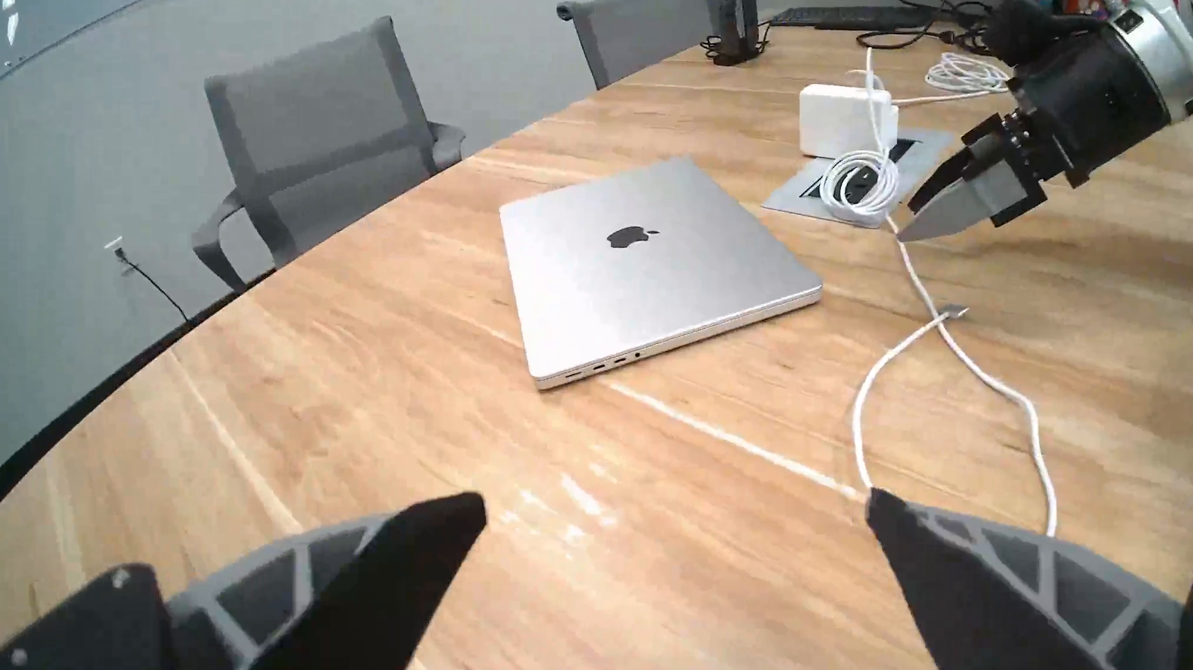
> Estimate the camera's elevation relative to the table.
10.3 inches
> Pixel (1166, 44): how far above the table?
7.3 inches
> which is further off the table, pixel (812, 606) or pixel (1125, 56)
Pixel (1125, 56)
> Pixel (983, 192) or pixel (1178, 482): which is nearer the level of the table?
Pixel (1178, 482)
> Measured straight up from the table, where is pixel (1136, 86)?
6.4 inches
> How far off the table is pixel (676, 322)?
0.7 inches
